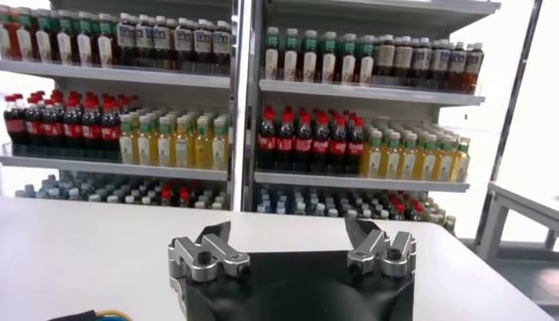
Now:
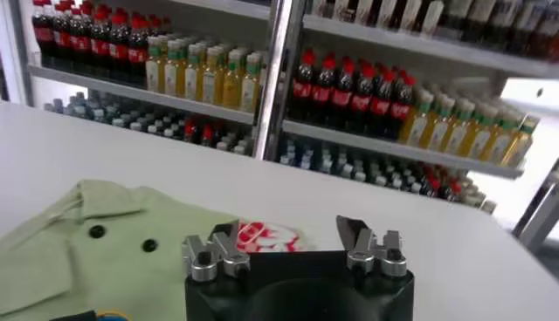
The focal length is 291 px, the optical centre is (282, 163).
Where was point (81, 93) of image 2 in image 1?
[53, 175]
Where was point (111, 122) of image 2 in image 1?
[86, 198]
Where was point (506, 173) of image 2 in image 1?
[456, 188]
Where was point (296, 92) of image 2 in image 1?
[262, 145]
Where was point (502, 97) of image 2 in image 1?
[439, 124]
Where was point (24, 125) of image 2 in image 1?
[17, 214]
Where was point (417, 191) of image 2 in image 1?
[386, 217]
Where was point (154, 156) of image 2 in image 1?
[145, 223]
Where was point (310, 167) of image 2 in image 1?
[286, 212]
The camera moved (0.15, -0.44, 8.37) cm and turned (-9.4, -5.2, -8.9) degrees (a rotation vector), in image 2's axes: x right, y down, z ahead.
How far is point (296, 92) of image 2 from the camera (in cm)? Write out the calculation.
In image 1: (262, 145)
Lens distortion: small
Without the rotation = (262, 145) rotated by (9.4, 5.2, 8.9) degrees = (295, 95)
Shift in y = 95 - 92 = 3 px, too small to triangulate
Depth ≈ 102.1 cm
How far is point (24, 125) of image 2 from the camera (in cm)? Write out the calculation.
In image 1: (17, 214)
Lens distortion: small
Without the rotation = (17, 214) rotated by (9.4, 5.2, 8.9) degrees = (62, 128)
Shift in x = 62 - 24 = 38 px
Pixels from centre = 62 - 282 = -220 px
Depth = (focal length × move right - pixels from centre × move ahead) / shift = (291 × 0.15 - (-220) × 8.37) / 38 = (43.65 - (-1841.4)) / 38 = 1885.05 / 38 = 49.6 cm
